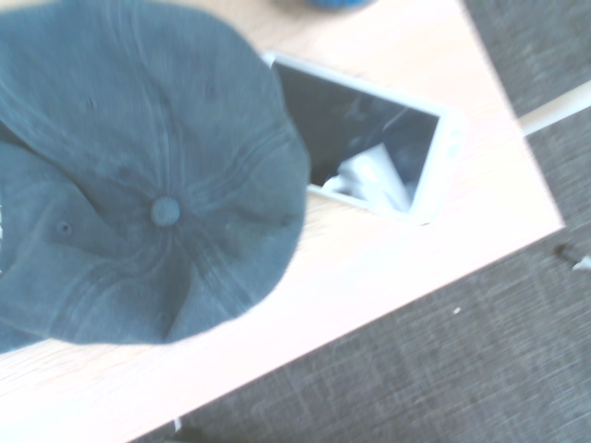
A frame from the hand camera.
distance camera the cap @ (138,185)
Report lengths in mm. About 306mm
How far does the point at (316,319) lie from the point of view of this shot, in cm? About 32.1cm
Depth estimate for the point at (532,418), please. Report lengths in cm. About 107.6cm
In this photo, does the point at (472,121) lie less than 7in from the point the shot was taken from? No
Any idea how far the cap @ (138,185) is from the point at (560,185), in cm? About 94.6cm
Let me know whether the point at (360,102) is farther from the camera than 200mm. Yes
